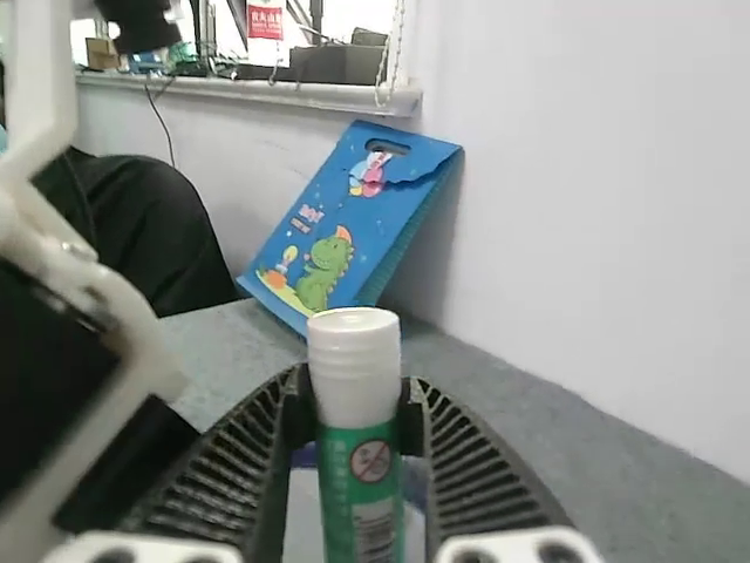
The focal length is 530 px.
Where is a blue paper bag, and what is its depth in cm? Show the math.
Position in the image: (353, 235)
Edges: (284, 321), (420, 135)
Size in pixels = sqrt((420 - 284)**2 + (321 - 135)**2) = 230 px
Real size ~ 28.9 cm
Depth = focal length * real size / size in pixels = 530 * 28.9 / 230 = 66.6 cm
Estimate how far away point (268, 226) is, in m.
1.085
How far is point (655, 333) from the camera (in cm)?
46.1
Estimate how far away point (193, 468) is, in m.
0.086
